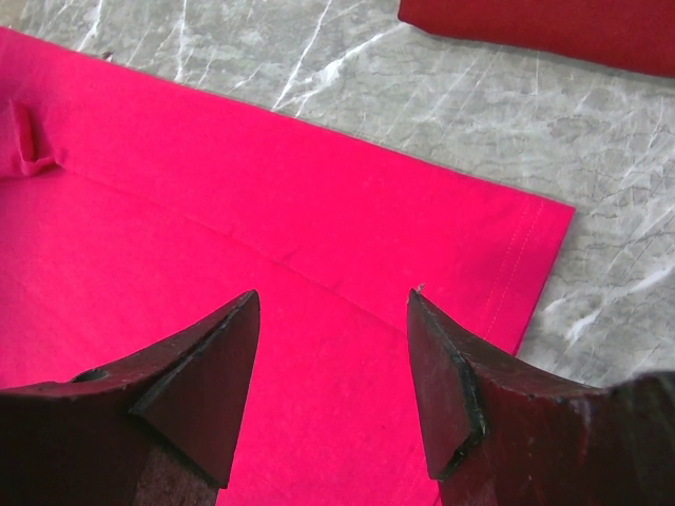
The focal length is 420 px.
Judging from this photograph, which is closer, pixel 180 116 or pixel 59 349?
pixel 180 116

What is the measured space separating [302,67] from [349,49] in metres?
0.037

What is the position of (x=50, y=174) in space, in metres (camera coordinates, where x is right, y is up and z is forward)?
(-0.284, 0.073, 0.394)

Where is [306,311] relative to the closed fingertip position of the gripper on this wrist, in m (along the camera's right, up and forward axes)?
(-0.021, -0.021, 0.123)

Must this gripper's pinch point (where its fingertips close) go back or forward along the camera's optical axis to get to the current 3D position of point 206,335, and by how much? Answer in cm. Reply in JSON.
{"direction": "back", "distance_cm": 4.9}

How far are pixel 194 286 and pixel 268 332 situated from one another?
0.074m

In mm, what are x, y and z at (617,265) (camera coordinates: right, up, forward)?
(136, -7, 205)

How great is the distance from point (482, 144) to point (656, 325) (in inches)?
4.96

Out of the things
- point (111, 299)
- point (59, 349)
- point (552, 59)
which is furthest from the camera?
point (59, 349)

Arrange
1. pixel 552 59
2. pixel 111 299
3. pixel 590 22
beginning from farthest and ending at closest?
1. pixel 111 299
2. pixel 552 59
3. pixel 590 22

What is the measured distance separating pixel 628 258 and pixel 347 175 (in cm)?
16.1

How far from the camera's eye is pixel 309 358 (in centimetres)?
27.0

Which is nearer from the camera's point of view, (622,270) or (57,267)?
(622,270)

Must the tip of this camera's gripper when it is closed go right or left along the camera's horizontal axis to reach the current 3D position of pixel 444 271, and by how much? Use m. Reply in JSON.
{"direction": "right", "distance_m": 0.062}

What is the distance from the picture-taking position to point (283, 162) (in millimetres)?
286

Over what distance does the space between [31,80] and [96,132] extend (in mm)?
123

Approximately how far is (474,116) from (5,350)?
1.579ft

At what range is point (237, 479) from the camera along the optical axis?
0.287 meters

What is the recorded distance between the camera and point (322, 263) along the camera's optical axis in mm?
269

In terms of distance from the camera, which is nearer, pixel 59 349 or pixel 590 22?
pixel 590 22

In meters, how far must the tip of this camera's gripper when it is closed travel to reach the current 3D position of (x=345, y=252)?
0.115

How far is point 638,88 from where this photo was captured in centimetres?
20.6

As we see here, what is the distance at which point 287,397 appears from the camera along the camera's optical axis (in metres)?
0.274

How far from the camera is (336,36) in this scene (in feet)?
0.912

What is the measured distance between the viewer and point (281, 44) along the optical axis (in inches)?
11.67

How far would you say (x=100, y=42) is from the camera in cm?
37.9

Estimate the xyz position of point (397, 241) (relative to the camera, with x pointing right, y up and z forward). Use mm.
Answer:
(31, 5, 250)
